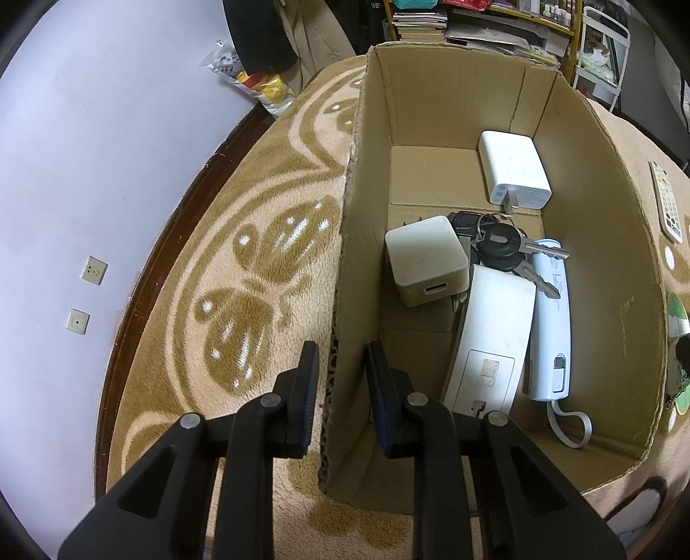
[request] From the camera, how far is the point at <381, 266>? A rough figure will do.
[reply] 17cm
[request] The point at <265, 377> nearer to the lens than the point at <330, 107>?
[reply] Yes
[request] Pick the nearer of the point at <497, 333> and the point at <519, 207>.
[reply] The point at <497, 333>
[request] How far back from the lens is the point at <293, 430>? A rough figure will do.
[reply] 7cm
